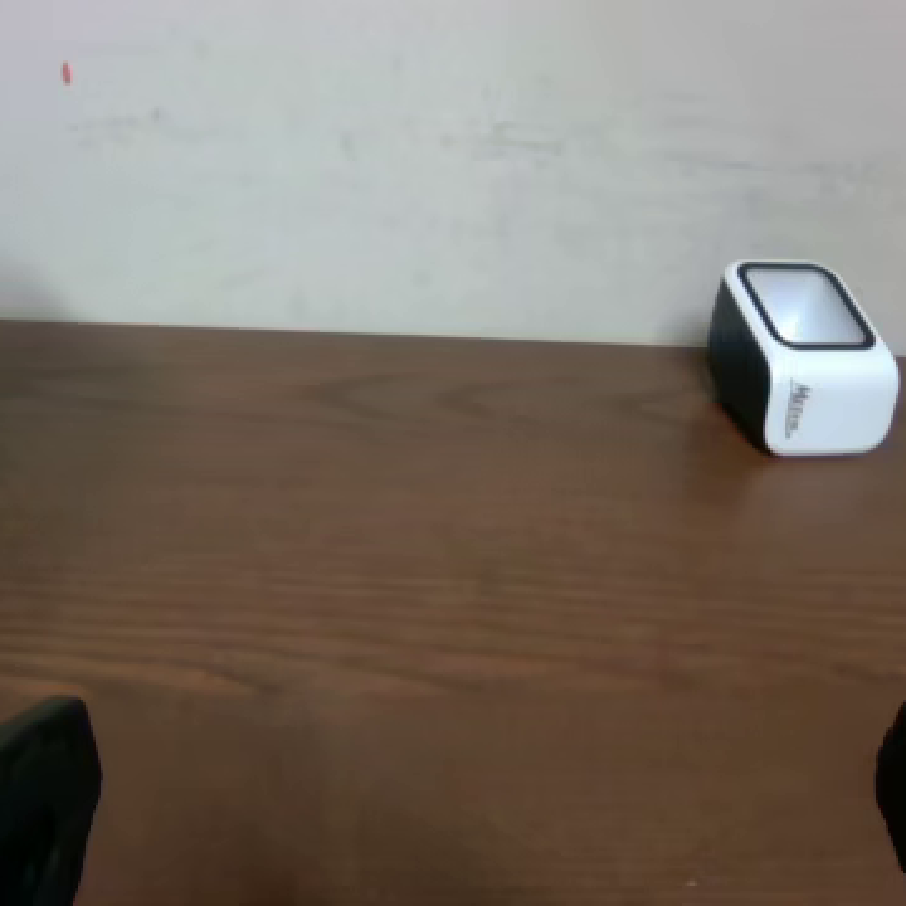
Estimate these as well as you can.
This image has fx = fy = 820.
The distance between the lens and the white barcode scanner is 18.7 in.
Measured across, the white barcode scanner comes to 4.4 in.
